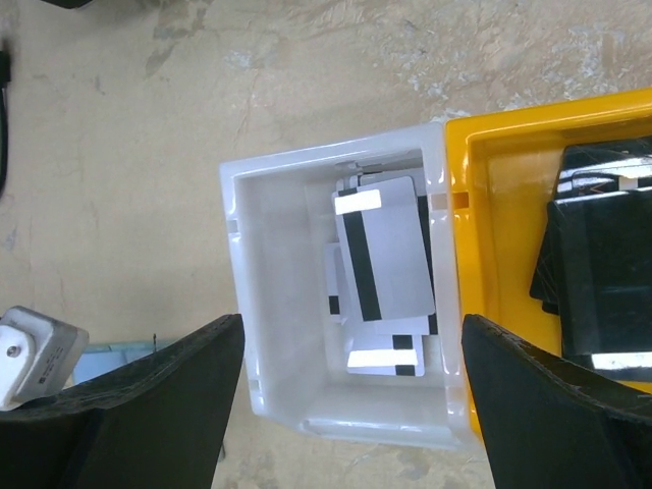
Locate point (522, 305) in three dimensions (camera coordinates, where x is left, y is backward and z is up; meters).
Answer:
(-0.114, -0.249, -0.035)

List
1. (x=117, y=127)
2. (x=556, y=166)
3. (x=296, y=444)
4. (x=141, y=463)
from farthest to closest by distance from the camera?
1. (x=117, y=127)
2. (x=296, y=444)
3. (x=556, y=166)
4. (x=141, y=463)

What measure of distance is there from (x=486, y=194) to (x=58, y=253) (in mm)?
384

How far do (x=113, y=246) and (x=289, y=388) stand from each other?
0.22 m

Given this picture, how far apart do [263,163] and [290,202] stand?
0.140 feet

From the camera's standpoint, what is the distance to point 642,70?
0.711 feet

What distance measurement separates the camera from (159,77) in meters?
0.35

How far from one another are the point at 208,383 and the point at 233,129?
246mm

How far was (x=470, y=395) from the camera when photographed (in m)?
0.20

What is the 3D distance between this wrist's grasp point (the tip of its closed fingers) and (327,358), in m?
0.17

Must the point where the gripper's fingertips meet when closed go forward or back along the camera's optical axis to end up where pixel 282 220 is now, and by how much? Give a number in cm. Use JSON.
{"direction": "forward", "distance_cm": 11.1}

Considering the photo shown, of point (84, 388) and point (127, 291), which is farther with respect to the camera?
point (127, 291)

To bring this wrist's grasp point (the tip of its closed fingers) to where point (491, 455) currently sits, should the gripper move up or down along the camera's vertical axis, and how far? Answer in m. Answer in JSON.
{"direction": "down", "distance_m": 0.027}

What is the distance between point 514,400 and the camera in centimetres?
9.5

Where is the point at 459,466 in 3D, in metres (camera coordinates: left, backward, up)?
(-0.088, -0.282, -0.146)

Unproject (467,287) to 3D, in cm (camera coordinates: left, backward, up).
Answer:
(-6.2, -19.0, -1.9)

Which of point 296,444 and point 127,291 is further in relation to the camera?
point 127,291

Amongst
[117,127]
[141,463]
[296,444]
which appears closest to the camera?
[141,463]

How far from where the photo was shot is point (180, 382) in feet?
0.32

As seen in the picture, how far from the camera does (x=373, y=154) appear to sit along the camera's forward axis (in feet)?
0.67

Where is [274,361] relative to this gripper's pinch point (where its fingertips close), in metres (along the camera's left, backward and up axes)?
(0.037, -0.104, -0.038)

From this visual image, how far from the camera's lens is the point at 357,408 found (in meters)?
0.28

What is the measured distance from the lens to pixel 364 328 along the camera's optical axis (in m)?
0.29

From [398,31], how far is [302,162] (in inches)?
4.57

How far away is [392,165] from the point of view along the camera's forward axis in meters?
0.27

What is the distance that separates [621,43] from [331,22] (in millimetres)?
169

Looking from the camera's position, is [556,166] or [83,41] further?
[83,41]
